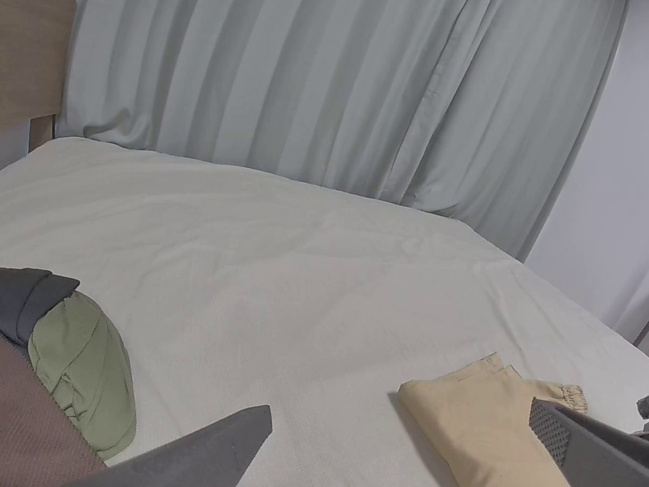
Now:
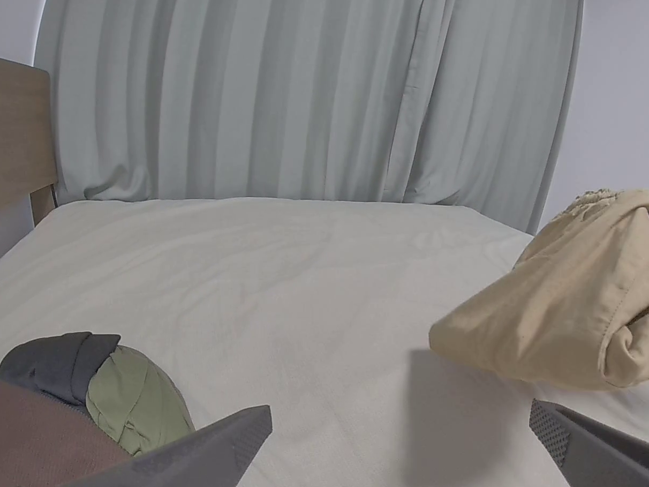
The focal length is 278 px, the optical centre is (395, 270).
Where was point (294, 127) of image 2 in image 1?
[307, 107]
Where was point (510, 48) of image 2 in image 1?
[537, 75]
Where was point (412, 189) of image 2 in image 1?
[411, 193]
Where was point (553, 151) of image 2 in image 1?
[558, 184]
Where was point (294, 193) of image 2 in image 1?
[294, 172]
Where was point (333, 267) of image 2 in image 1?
[315, 254]
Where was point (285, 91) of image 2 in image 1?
[305, 69]
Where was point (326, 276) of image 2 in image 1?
[306, 262]
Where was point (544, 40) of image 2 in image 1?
[572, 74]
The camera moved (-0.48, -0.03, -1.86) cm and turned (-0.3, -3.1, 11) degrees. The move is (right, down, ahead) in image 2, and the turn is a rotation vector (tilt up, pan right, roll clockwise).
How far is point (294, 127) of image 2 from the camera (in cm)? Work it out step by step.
Same point in image 1: (307, 107)
Lens distortion: too large to triangulate
Depth by eye ~ 99.1 cm
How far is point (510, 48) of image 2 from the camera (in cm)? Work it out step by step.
Same point in image 1: (537, 75)
Lens distortion: too large to triangulate
Depth by eye ~ 126.1 cm
